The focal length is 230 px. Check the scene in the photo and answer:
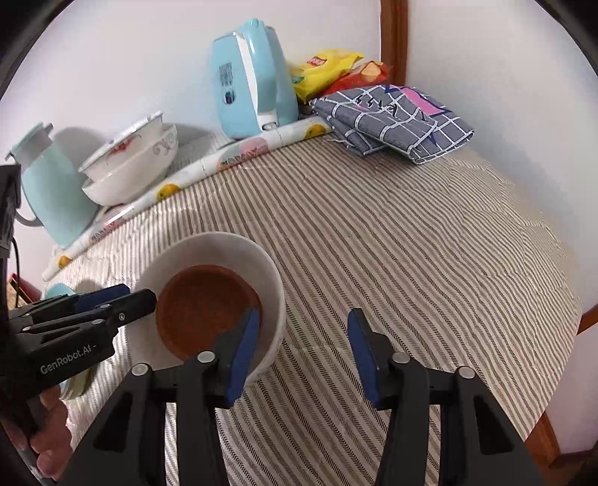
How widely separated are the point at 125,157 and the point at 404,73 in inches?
27.51

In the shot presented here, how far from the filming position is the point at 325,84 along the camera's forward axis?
0.365m

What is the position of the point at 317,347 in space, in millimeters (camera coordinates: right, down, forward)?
(11, 73, 170)

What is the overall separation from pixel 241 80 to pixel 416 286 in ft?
1.186

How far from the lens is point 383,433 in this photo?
4.95 inches

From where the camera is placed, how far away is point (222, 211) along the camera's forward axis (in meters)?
0.264

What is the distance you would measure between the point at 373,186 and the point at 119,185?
347mm

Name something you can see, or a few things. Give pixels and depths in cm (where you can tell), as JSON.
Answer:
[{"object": "light blue thermos jug", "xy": [52, 186]}, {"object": "brown bowl", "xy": [203, 310], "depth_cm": 14.2}, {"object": "white bowl", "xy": [224, 246], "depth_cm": 16.7}]

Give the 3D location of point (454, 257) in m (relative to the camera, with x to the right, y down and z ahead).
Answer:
(0.159, 0.003, 0.205)

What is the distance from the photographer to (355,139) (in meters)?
0.298

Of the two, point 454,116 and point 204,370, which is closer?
point 204,370

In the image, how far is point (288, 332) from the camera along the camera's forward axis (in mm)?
180

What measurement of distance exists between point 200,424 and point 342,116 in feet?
1.170

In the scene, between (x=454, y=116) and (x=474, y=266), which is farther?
(x=454, y=116)

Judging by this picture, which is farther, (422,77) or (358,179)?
(422,77)

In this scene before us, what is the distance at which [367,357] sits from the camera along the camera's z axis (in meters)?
0.078

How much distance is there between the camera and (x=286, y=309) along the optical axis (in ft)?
0.627

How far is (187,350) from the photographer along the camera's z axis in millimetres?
124
